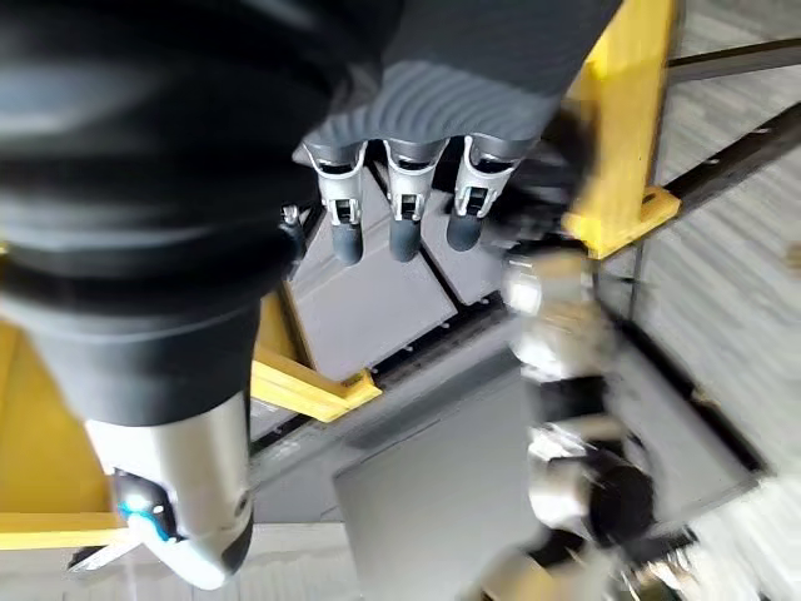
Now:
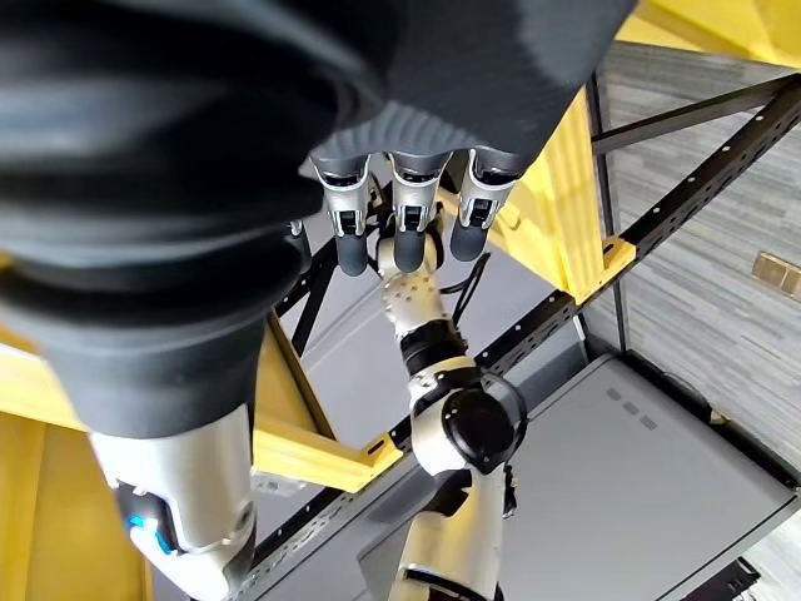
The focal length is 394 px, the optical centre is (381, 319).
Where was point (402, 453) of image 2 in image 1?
[381, 392]
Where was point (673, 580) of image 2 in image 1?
hidden
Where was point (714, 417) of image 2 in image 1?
[695, 396]
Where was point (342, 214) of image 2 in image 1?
moved
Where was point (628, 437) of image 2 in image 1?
hidden
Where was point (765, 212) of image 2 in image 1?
out of view
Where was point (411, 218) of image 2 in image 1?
moved
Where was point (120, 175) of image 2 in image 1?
on the gripper
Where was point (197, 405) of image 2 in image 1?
on the gripper
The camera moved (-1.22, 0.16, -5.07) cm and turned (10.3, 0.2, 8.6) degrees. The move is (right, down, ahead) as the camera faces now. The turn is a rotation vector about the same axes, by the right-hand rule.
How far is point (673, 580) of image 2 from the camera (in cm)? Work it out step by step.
In image 1: hidden, so can't triangulate
Depth by eye ≈ 139.0 cm
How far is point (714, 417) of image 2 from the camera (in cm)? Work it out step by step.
In image 1: (695, 396)
Lens distortion: small
With the camera's turn undone = (695, 396) rotated by (-10.3, -0.2, -8.6) degrees = (720, 421)
Shift in x = 720 − 714 = 6 px, too small to triangulate
Depth by eye ≈ 157.2 cm
